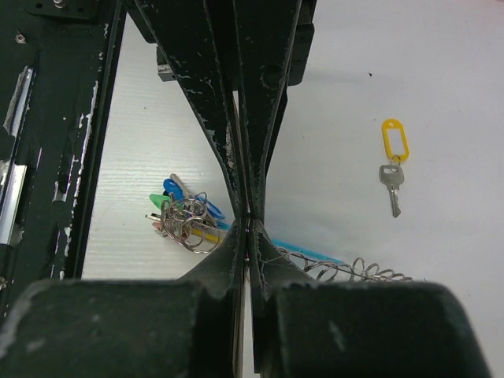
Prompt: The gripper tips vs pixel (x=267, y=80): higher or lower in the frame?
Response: Lower.

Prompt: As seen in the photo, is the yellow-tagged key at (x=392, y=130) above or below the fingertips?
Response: Above.

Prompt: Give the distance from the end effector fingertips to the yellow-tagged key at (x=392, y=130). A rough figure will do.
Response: Roughly 238 mm.

